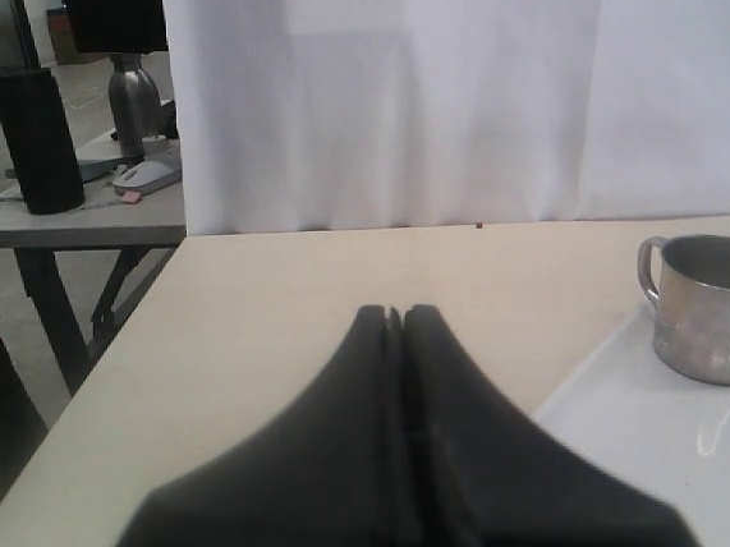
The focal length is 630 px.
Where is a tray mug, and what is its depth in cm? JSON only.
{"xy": [714, 312], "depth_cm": 41.7}
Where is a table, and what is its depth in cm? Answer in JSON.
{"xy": [293, 279], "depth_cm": 59.5}
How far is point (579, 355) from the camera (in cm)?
47.7
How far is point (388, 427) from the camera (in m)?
0.075
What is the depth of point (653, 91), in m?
0.644
